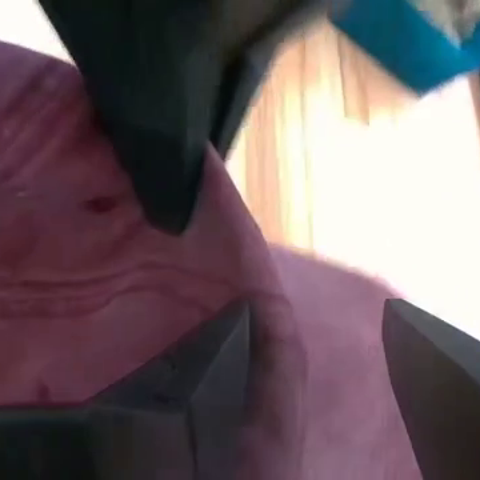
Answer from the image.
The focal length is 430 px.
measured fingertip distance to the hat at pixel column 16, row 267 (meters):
0.090
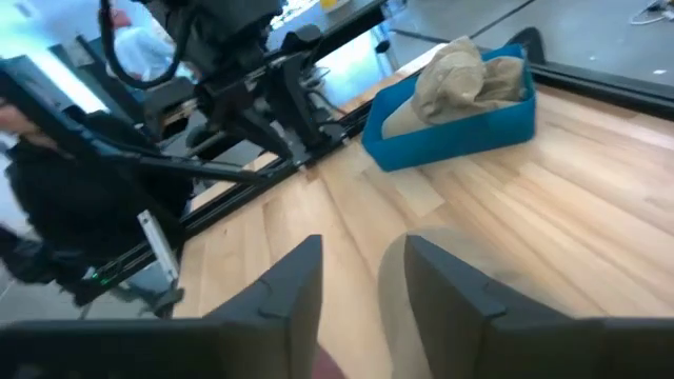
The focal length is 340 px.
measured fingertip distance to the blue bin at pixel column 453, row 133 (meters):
0.425
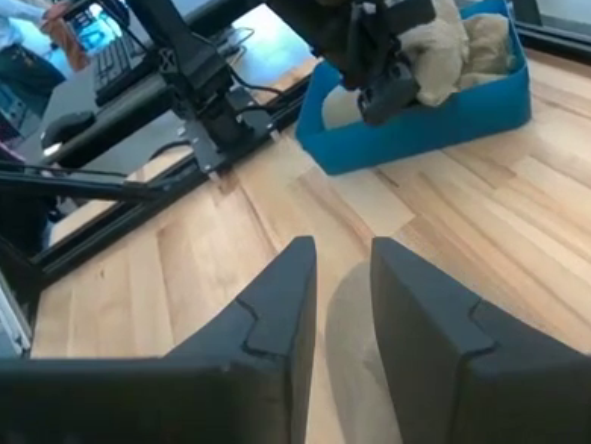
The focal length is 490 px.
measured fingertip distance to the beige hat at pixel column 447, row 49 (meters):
0.401
